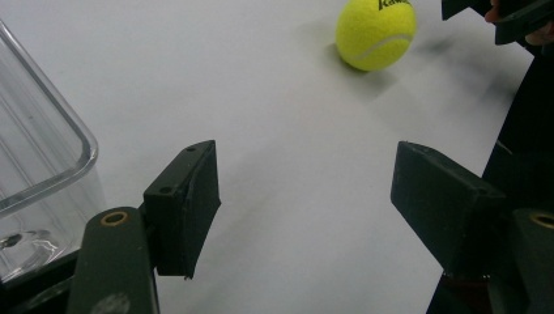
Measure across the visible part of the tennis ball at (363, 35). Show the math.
Real span ≈ 6.1 cm
Opposite edges: (336, 35), (413, 35)
Span in the image = 413 − 336 = 77 px
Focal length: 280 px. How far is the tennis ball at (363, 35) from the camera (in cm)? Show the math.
Distance from the camera = focal length × real span ÷ span in the image = 280 × 6.1 ÷ 77 = 22.2 cm
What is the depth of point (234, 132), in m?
0.187
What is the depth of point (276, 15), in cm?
27.5
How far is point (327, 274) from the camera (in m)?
0.157
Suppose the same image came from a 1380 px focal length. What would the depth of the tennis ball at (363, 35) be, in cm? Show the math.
Distance from the camera = focal length × real span ÷ span in the image = 1380 × 6.1 ÷ 77 = 109.3 cm
